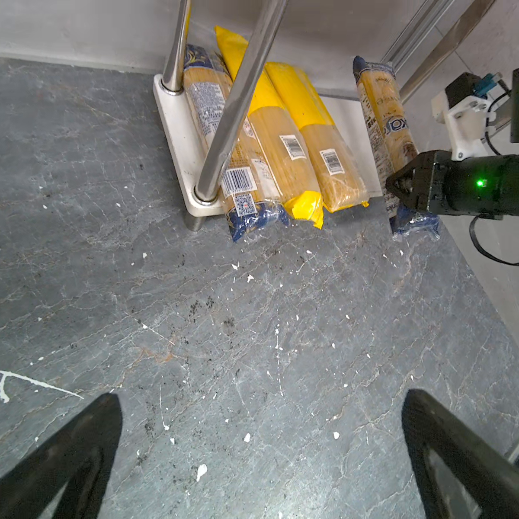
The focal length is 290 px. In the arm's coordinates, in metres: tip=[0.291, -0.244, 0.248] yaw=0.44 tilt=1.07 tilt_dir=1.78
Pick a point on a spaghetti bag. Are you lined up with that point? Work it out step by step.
Spaghetti bag: pixel (280, 137)
Spot straight below the gripper: (166, 432)
Offset right in the picture: about 0.075 m
Offset up in the picture: about 0.296 m
Picture right, in the arm's axes = (cos(yaw), sin(yaw)) = (cos(0.44), sin(0.44)) = (0.905, 0.426)
Picture up, in the arm's axes = (-sin(yaw), cos(yaw)) = (-0.426, 0.905)
Move = offset right * picture right + offset up * picture up = 0.075 * (0.905, 0.426) + 0.296 * (-0.426, 0.905) = (-0.058, 0.300) m
Target = tip + move = (0.291, -0.244) + (-0.058, 0.300) = (0.233, 0.056) m
Distance to move = sqrt((-0.058)^2 + 0.300^2) = 0.306 m
Lined up (within 0.02 m)? 0.306 >= 0.02, so no
